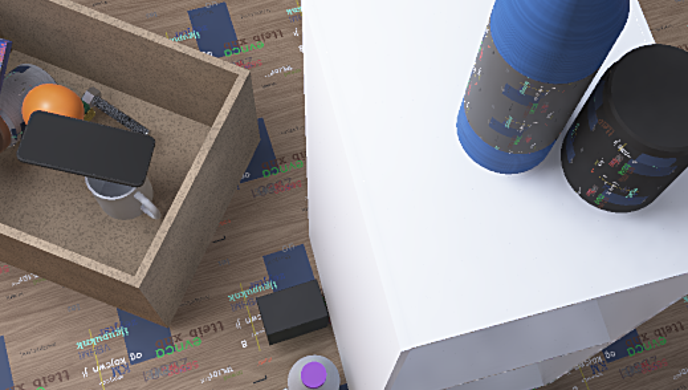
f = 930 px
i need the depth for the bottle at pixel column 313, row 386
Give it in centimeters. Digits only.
109
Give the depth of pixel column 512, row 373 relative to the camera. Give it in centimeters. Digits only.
126
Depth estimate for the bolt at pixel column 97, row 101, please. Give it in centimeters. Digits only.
134
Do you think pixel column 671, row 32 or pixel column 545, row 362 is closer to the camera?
pixel column 545, row 362
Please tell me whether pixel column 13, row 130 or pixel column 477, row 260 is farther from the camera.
pixel column 13, row 130
